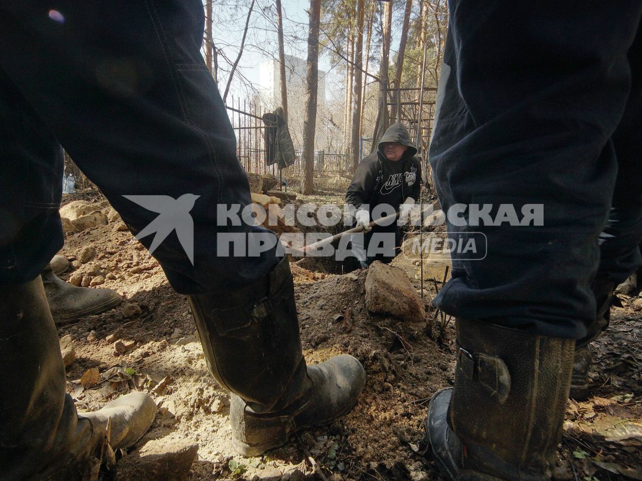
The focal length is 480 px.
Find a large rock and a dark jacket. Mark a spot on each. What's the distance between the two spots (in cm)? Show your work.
Large rock: pixel (152, 471), depth ~ 77.6 cm
Dark jacket: pixel (386, 174), depth ~ 296.5 cm
Offset across the image ~ 97.9 cm
Depth offset = 296.5 - 77.6 = 218.9 cm
Distance = sqrt(offset across the image**2 + depth offset**2) = sqrt(97.9**2 + 218.9**2) = 239.8 cm
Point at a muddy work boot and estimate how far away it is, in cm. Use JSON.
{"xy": [14, 411], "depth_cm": 69.8}
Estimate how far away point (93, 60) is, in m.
0.64
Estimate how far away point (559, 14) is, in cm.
63.9
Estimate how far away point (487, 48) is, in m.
0.67
